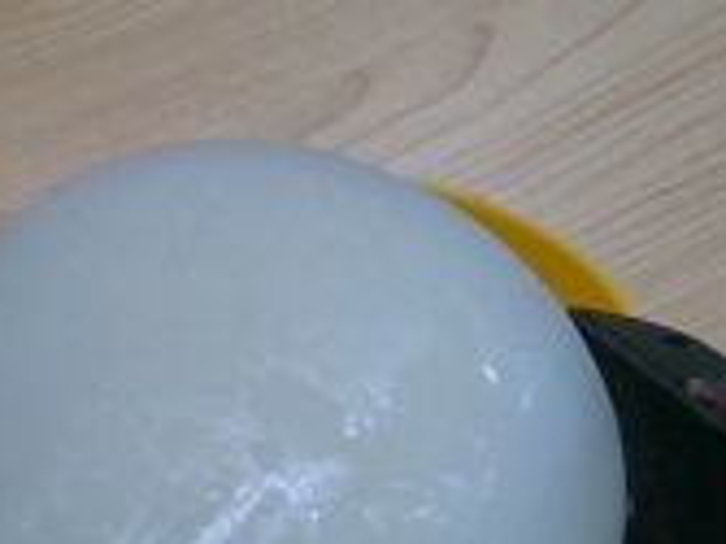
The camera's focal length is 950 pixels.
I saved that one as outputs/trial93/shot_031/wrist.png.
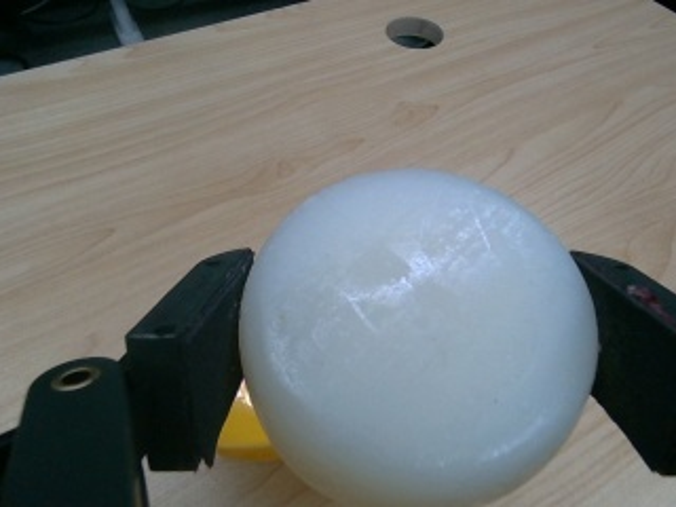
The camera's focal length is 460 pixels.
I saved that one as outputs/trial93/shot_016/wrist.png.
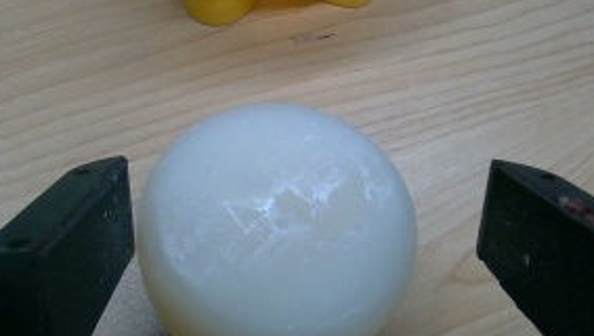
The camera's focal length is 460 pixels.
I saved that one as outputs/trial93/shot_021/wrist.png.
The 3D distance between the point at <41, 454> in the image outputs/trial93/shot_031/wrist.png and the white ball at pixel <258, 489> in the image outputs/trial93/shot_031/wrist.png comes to 0.017 m.
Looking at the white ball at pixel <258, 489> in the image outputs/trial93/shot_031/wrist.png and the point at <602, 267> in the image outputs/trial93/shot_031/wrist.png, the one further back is the point at <602, 267> in the image outputs/trial93/shot_031/wrist.png.
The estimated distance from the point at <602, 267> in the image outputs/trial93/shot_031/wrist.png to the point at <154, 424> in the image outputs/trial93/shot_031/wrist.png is 0.150 m.
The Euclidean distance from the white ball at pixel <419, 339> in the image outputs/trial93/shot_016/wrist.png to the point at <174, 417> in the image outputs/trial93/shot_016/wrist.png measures 0.039 m.
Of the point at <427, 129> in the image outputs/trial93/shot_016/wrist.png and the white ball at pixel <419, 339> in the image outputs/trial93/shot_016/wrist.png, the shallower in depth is the white ball at pixel <419, 339> in the image outputs/trial93/shot_016/wrist.png.
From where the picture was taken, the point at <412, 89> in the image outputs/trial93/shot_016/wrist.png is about 0.345 m away.
